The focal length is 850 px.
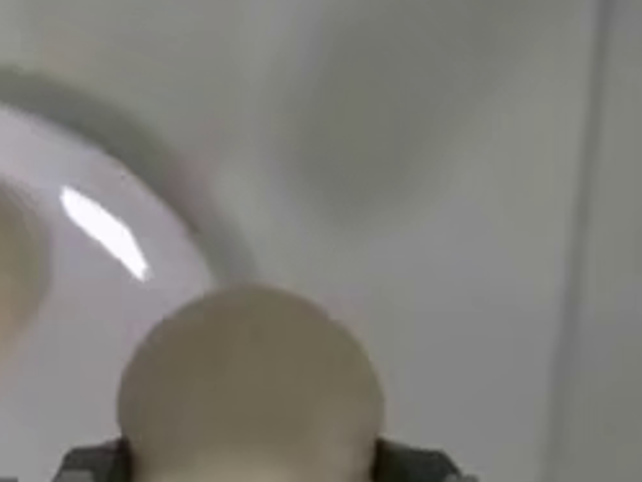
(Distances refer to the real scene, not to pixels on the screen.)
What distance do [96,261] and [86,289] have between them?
0.015 m

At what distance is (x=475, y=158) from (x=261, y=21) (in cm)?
14.4

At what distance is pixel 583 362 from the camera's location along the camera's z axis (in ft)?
1.495

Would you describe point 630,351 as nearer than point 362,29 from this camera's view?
Yes

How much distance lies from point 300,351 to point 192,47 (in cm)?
25.0

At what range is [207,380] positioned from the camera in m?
0.226

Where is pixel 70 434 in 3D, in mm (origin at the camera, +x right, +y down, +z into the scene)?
(-122, 94, 398)

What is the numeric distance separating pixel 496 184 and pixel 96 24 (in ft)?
0.783

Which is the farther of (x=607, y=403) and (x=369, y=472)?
(x=607, y=403)

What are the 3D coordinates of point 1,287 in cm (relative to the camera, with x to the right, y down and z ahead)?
(-15.1, 2.2, 38.2)

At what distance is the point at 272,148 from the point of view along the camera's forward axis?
44.9 cm

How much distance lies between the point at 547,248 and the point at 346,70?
6.11 inches

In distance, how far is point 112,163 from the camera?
0.400m

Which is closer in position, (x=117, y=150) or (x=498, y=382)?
(x=117, y=150)

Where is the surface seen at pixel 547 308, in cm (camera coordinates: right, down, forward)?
(12.5, 3.8, 49.5)

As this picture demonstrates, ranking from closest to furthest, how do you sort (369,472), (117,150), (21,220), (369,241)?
(369,472) < (21,220) < (117,150) < (369,241)

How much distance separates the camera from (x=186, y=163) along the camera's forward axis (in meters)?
0.432

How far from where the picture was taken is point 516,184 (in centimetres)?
50.3

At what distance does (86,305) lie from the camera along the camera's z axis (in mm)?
392

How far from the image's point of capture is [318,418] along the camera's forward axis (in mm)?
226

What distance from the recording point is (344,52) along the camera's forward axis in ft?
1.535

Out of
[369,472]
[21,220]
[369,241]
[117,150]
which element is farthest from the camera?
[369,241]
